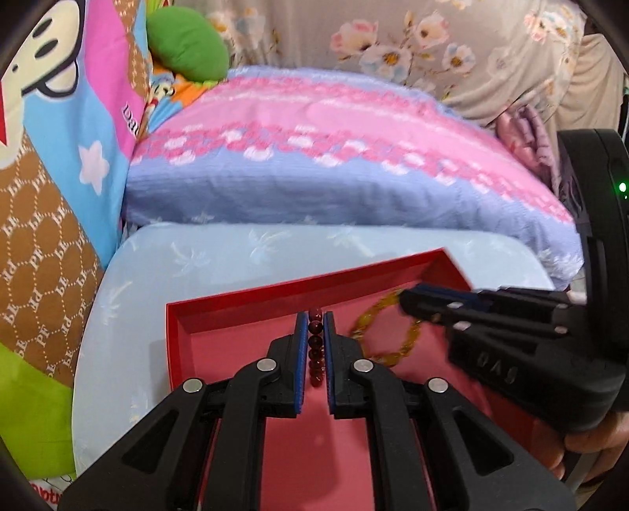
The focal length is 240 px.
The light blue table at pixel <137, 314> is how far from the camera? Around 6.7 inches
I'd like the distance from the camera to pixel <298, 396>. Around 2.5 inches
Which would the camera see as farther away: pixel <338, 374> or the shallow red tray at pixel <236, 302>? The shallow red tray at pixel <236, 302>
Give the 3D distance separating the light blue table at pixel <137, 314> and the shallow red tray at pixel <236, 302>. Around 4.2 inches
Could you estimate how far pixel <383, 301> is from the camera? Around 8.1 inches
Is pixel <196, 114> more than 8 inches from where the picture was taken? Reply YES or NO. YES
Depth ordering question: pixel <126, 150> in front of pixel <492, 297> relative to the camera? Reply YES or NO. NO
